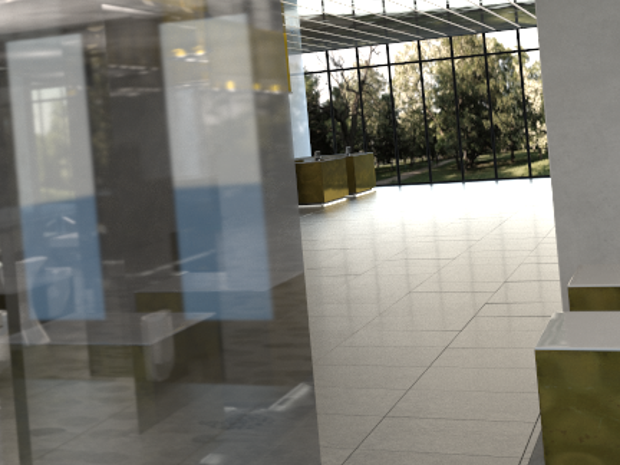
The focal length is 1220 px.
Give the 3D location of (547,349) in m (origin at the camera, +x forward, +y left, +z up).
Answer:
(8.42, -1.34, -0.69)

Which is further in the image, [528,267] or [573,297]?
[528,267]

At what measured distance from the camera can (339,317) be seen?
58.7 feet

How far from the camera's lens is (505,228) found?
30.8 meters

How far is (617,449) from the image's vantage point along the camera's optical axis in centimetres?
839

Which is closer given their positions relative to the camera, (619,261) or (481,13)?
(619,261)

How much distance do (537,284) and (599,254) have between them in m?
6.34

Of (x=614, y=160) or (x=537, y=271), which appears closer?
(x=614, y=160)

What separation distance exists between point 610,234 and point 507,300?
4.82 meters

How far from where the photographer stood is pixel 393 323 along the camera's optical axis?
17.2 meters

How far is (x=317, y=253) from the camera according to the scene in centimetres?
2723

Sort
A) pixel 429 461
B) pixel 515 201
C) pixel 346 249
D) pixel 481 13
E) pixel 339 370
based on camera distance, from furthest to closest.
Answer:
pixel 481 13 > pixel 515 201 > pixel 346 249 > pixel 339 370 > pixel 429 461

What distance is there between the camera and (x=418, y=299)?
19487 mm

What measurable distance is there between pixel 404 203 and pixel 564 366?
3426 centimetres

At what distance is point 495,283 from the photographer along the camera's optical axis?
21.0 meters

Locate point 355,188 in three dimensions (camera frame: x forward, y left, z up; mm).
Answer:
(48918, -1473, 1676)

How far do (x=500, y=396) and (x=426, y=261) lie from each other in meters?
12.0

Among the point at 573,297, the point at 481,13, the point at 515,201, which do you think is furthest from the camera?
the point at 481,13

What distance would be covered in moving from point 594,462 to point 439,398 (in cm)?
417

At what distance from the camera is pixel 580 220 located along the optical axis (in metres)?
14.3

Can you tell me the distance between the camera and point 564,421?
332 inches

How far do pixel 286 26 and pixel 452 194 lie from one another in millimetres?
9202

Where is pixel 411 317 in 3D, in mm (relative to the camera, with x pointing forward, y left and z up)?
(17675, -1200, -1108)
